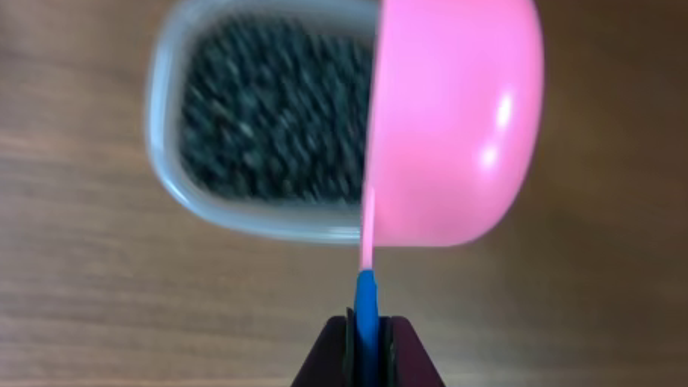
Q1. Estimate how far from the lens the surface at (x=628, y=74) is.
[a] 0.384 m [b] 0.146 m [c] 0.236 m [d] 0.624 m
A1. a

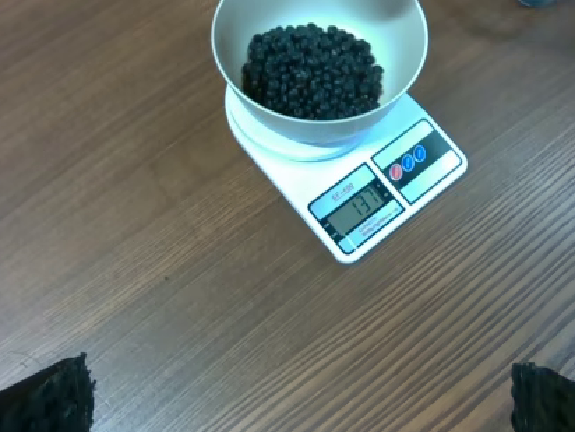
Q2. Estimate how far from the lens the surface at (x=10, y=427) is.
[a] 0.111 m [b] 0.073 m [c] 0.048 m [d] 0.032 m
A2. b

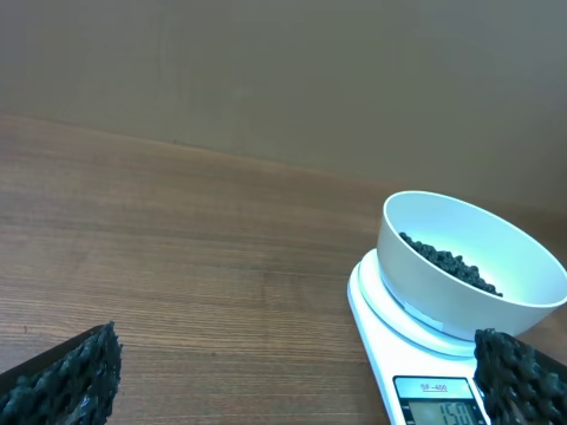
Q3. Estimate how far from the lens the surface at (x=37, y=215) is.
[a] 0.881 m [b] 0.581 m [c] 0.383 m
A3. c

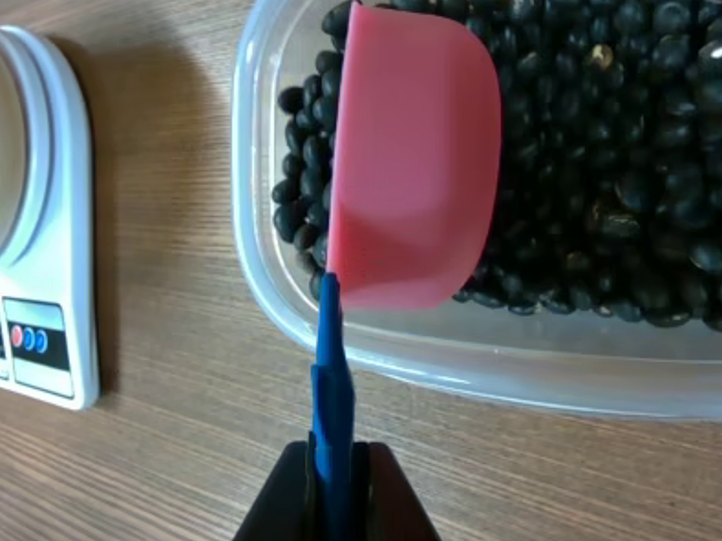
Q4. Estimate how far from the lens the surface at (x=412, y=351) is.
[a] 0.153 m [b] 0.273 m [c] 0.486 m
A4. a

